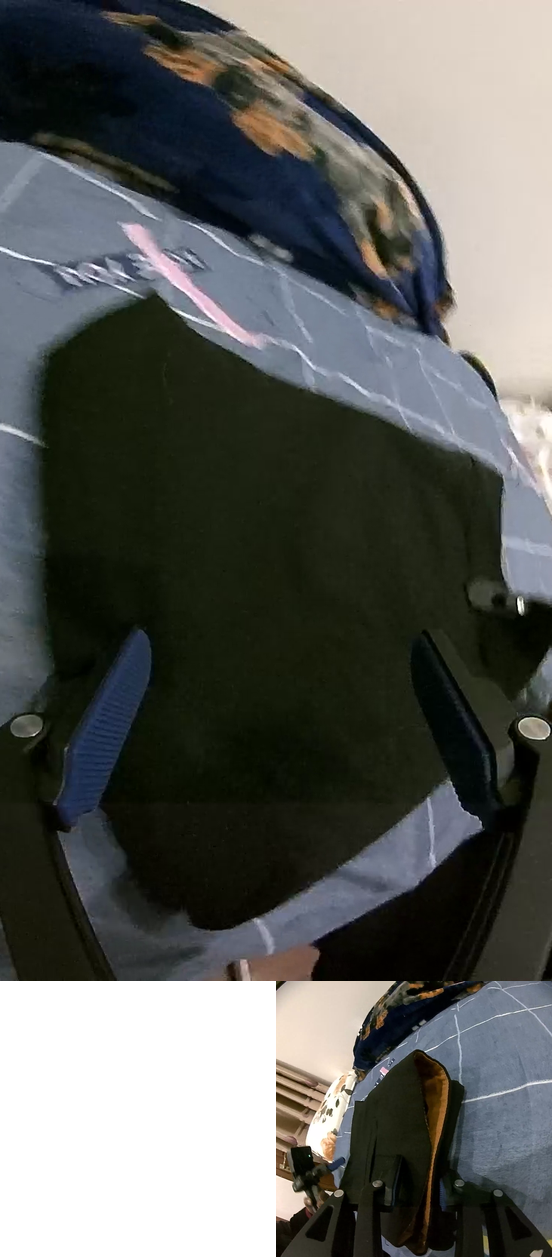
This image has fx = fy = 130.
Operator: which is deeper the bedsheet @ column 525, row 1108 or the spot at column 459, row 1174
Robot: the spot at column 459, row 1174
Operator: which is deeper the white floral pillow @ column 330, row 1117 or the spot at column 456, row 1178
Robot: the white floral pillow @ column 330, row 1117
Operator: which is deeper the spot at column 482, row 1188 or the spot at column 399, row 1029
Robot: the spot at column 399, row 1029
Operator: which is deeper the spot at column 429, row 1149 or the spot at column 458, row 1197
Robot: the spot at column 429, row 1149
Operator: Estimate the camera's range to the spot at column 510, row 1078. Round it.
Robot: 0.08m
